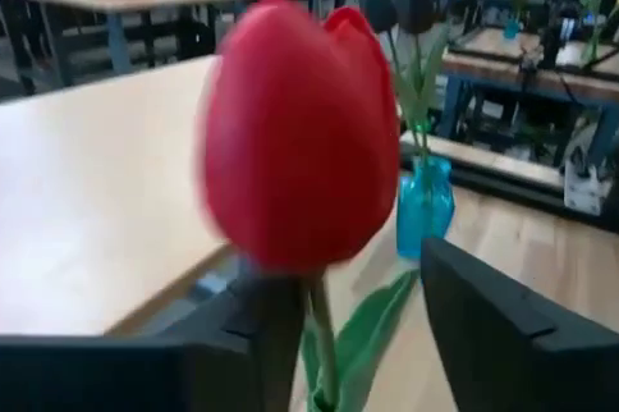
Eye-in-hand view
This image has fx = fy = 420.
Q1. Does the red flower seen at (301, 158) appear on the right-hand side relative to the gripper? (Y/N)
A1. N

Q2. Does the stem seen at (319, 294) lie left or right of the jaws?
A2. Going by the photo, left.

